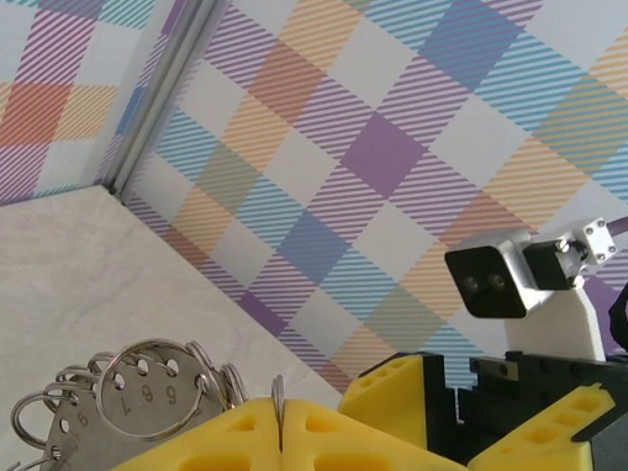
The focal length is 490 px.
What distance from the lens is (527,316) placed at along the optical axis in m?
0.243

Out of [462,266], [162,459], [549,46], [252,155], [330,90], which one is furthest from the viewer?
[252,155]

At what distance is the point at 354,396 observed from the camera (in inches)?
10.42

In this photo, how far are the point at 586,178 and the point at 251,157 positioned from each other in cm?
45.3

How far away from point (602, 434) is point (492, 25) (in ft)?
1.839

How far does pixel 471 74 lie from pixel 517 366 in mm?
471

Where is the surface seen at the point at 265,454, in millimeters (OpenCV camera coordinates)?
(-7, 32, 69)

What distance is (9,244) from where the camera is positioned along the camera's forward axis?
554mm

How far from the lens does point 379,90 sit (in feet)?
2.183

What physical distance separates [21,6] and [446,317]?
645 mm

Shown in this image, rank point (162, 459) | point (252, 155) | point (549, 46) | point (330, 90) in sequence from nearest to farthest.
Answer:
point (162, 459), point (549, 46), point (330, 90), point (252, 155)

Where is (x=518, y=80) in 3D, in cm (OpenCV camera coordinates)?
(24.9, -18.9, 61.2)

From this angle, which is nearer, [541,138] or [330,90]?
[541,138]

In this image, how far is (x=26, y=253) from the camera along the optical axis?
559 millimetres

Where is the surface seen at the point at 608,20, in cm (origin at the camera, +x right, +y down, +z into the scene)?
(33.0, -24.2, 57.0)

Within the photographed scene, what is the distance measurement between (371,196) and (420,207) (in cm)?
6.9

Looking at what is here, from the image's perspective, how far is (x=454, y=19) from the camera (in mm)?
617

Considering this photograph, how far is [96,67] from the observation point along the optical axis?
2.017 feet

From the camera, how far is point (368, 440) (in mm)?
74

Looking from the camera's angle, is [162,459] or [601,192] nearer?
[162,459]

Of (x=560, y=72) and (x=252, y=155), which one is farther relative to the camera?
(x=252, y=155)

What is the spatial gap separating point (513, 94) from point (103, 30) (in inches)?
20.22

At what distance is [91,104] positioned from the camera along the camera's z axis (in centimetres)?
65.5
